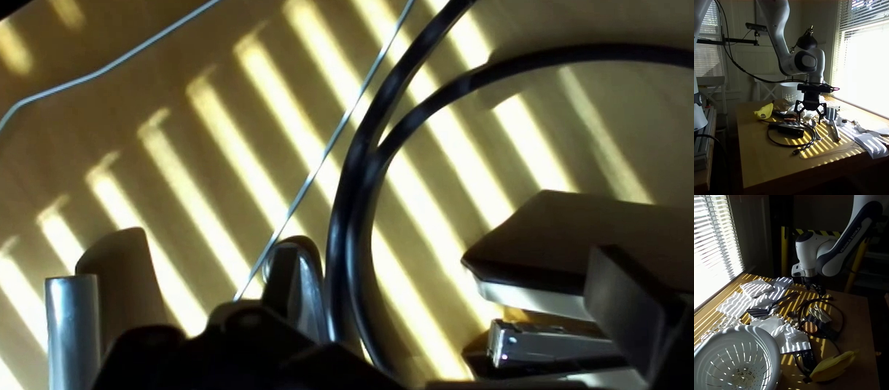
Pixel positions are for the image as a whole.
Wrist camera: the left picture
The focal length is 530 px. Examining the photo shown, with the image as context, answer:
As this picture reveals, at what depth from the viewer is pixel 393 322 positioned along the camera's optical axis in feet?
0.80

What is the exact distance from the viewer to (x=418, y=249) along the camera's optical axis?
24.2 cm

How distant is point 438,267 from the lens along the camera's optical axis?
24.3cm

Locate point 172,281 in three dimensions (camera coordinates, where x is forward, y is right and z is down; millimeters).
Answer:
(237, -77, 38)

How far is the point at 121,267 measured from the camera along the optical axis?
236 mm

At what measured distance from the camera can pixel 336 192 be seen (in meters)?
0.24

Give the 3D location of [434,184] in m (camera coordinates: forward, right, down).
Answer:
(0.241, 0.040, -0.005)

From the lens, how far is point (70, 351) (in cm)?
21.5

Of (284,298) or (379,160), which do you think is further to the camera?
(379,160)

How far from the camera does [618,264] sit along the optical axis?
14.3cm

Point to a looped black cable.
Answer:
[634,53]

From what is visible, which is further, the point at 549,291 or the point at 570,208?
the point at 570,208

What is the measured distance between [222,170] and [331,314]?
81mm

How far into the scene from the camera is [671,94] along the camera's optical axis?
24.5 cm

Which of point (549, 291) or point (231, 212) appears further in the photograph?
point (231, 212)

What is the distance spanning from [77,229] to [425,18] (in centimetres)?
17.9

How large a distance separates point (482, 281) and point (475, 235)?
0.103 ft

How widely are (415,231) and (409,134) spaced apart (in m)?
0.04
